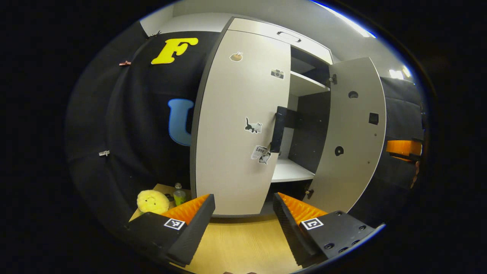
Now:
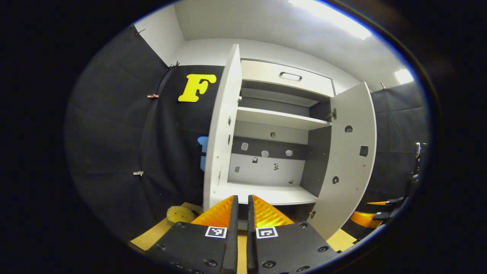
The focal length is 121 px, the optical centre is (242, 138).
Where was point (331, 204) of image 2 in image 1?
[334, 180]
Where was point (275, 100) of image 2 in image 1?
hidden
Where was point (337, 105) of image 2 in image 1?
[337, 72]
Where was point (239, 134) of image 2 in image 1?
hidden
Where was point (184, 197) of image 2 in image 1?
[155, 177]
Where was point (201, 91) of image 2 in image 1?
[179, 52]
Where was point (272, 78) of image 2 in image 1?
[270, 36]
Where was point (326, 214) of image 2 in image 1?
[329, 193]
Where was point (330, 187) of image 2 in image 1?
[333, 159]
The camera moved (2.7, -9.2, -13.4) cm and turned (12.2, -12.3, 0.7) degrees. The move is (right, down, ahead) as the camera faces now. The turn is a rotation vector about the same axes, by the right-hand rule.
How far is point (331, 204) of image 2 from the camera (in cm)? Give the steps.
In image 1: (334, 180)
Lens distortion: too large to triangulate
Depth by eye ≈ 35.0 cm
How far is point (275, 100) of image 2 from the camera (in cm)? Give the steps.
In image 1: hidden, so can't triangulate
Depth by eye ≈ 75.2 cm
